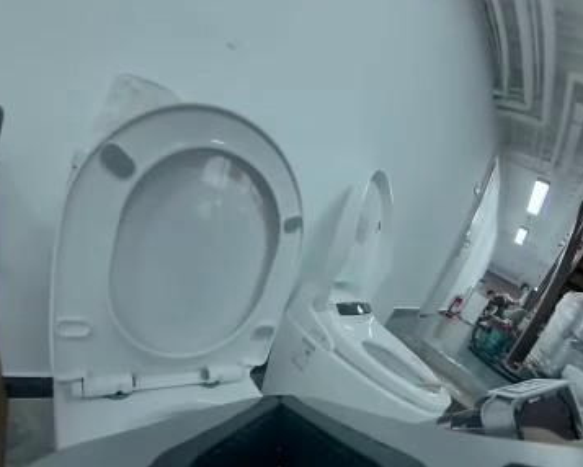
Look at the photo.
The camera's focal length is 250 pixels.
distance from camera to the spot at (146, 204) (inches)? Leave out the unit.
Answer:
10.4
Which one's nearer, the spot at (263, 165) or the spot at (315, 325)?
Answer:
spot at (263, 165)
For the log: distance between the spot at (315, 325) and the spot at (116, 309) (inches)? Leave out the unit.
Answer:
24.0
